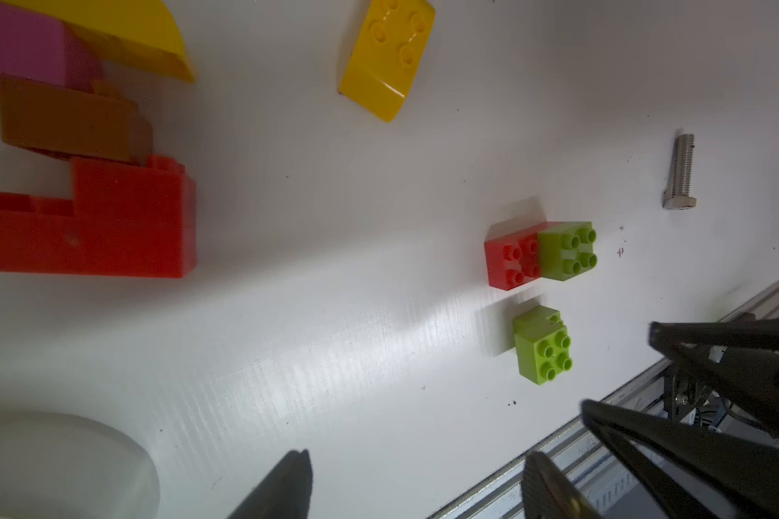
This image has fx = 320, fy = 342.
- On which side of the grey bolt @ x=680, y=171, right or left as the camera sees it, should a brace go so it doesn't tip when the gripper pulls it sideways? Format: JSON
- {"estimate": "left"}
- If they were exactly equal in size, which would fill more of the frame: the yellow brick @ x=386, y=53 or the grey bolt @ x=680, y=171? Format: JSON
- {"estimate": "the yellow brick"}
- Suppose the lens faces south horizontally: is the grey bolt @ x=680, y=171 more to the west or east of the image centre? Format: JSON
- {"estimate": "west"}
